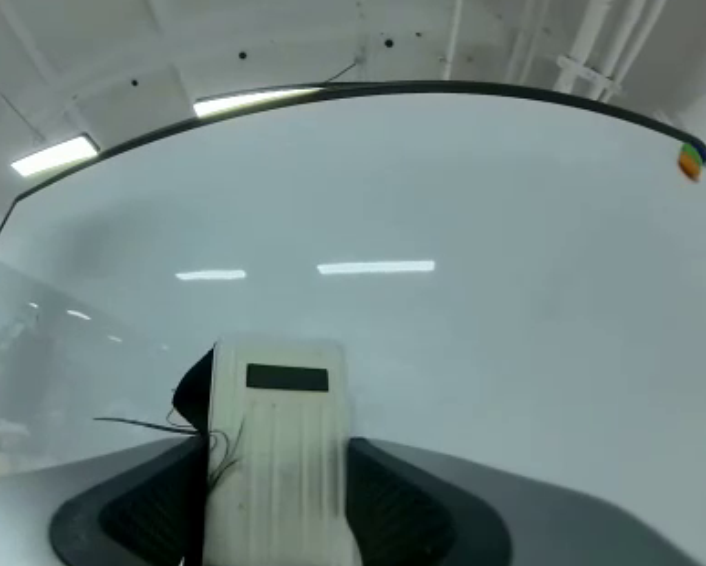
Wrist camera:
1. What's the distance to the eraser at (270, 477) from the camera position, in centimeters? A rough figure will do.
It's 8 cm away.
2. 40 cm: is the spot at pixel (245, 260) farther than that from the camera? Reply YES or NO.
NO
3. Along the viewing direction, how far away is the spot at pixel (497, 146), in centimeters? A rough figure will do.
It's 22 cm away.
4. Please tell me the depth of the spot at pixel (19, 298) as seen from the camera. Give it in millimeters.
Estimated at 194 mm.
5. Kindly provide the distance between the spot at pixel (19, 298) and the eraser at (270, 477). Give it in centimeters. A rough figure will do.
Around 42 cm, point to point.
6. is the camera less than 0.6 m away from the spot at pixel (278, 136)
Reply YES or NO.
YES
